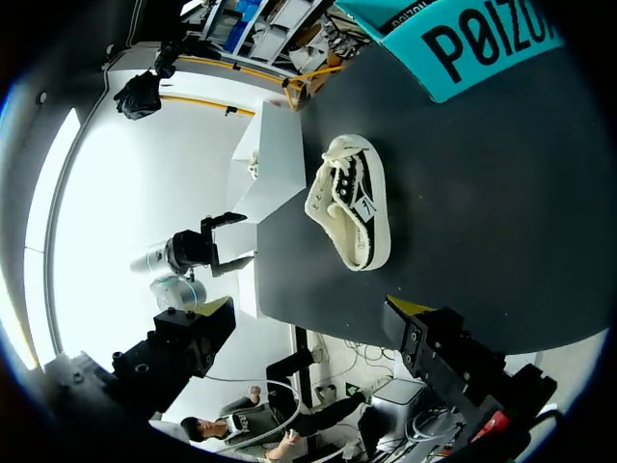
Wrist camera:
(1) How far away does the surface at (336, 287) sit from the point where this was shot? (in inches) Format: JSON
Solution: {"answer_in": 16.3}
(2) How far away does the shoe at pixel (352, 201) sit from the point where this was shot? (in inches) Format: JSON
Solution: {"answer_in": 11.6}
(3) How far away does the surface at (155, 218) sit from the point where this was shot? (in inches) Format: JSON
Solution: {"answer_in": 49.9}
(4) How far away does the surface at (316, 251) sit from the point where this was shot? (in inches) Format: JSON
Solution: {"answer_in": 19.0}
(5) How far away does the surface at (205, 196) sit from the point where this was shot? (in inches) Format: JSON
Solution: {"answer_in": 60.4}
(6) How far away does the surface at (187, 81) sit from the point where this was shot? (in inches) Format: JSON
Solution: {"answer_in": 55.7}
